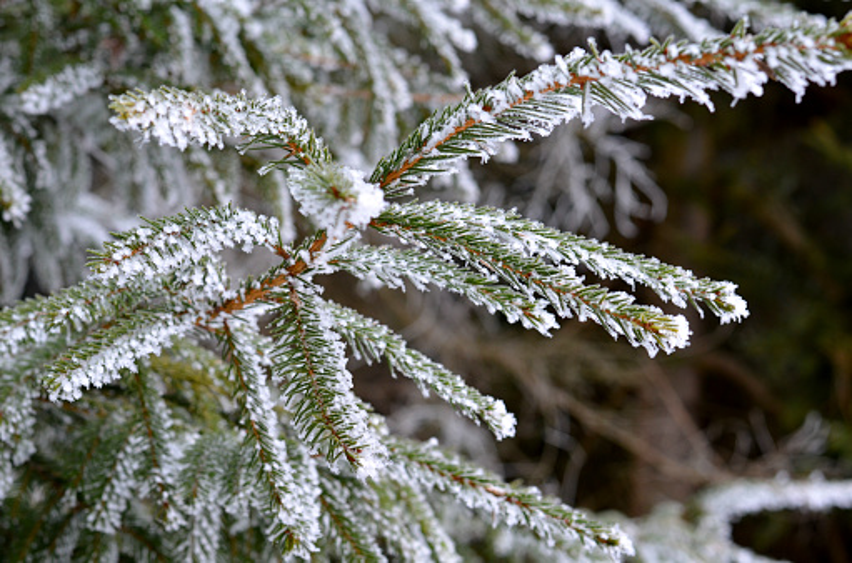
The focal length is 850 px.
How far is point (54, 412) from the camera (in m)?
0.372
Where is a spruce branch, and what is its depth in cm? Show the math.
Pixel: (596, 259)
Edge pixels: (422, 205), (746, 308)
Apparent size = √((746 − 422)² + (308 − 205)²) = 340 px
Physical size ≈ 11.0 cm
Depth = focal length × physical size ÷ apparent size = 850 × 11.0 ÷ 340 = 27.5 cm
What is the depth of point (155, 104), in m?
0.257
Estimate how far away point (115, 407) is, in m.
0.366
